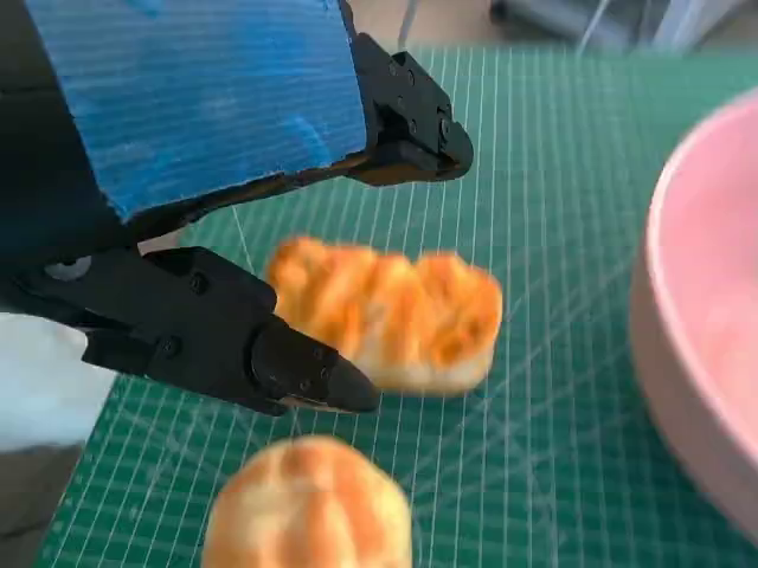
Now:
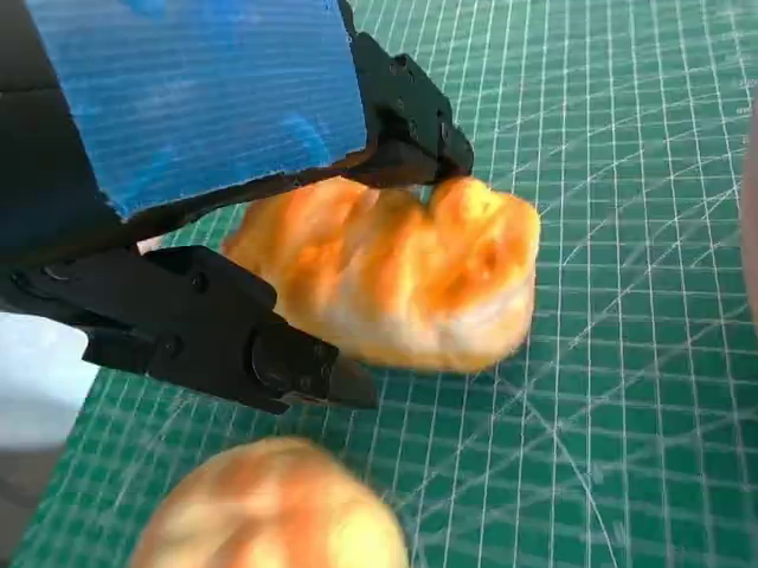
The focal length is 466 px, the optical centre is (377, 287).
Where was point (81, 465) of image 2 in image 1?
[103, 466]
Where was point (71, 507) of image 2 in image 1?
[99, 503]
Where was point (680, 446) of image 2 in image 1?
[587, 439]
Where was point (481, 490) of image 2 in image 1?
[457, 473]
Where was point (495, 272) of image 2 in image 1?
[478, 319]
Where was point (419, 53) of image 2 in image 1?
hidden
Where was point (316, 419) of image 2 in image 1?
[327, 424]
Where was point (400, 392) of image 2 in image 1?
[394, 403]
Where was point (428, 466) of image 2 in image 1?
[417, 460]
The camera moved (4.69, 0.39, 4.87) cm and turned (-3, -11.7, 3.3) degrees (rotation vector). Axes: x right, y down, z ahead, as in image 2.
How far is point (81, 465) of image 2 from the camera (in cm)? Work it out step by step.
Match in image 1: (103, 466)
Lens distortion: small
Corrected for the turn = (103, 466) rotated by (3, 11.7, -3.3) degrees = (231, 436)
Shift in x = 231 − 81 = 150 px
Pixels from centre = 231 − 377 = -146 px
Depth = (focal length × move right − pixels from centre × move ahead) ÷ shift = (466 × 4.69 − (-146) × 4.87) ÷ 150 = (2185.54 − (-711.02)) ÷ 150 = 2896.56 ÷ 150 = 19.3 cm
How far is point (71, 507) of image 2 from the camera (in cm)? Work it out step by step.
Match in image 1: (99, 503)
Lens distortion: small
Corrected for the turn = (99, 503) rotated by (3, 11.7, -3.3) degrees = (230, 468)
Shift in x = 230 − 71 = 159 px
Pixels from centre = 230 − 377 = -147 px
Depth = (focal length × move right − pixels from centre × move ahead) ÷ shift = (466 × 4.69 − (-147) × 4.87) ÷ 159 = (2185.54 − (-715.89)) ÷ 159 = 2901.43 ÷ 159 = 18.2 cm
